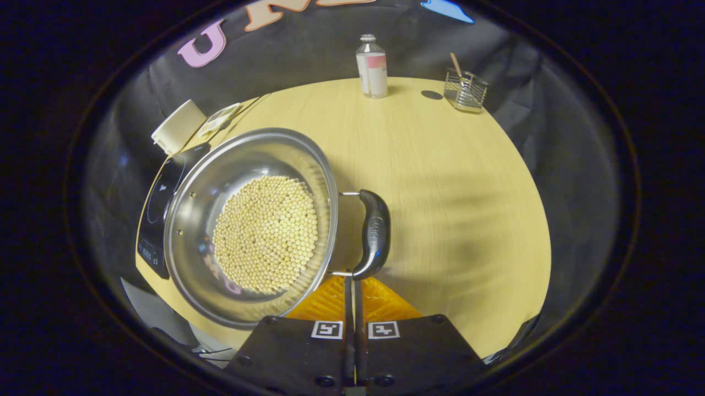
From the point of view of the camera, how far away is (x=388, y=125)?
0.287 meters

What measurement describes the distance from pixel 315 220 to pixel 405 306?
15.9 cm

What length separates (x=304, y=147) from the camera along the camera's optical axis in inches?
7.26

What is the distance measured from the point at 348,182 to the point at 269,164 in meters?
0.126

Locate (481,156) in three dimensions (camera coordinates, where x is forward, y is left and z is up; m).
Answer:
(0.233, -0.217, 0.088)

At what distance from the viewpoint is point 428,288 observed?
161mm

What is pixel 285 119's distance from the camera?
34.7cm

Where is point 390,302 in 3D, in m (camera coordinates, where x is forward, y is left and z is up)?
(0.091, -0.023, -0.070)

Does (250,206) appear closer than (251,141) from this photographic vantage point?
No

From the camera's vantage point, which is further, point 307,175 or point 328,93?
point 328,93

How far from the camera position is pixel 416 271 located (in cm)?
17.2

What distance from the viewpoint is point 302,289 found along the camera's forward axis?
166 mm

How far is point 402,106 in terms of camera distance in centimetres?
31.6

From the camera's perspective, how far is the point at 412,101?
0.324 meters

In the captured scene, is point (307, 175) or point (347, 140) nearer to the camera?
point (307, 175)

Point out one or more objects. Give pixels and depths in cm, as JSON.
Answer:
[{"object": "counter", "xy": [440, 181], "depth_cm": 22.1}, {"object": "pot", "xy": [250, 225], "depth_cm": 22.7}]

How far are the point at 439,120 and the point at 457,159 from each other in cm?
11.9

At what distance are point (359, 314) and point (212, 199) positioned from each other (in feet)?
0.988
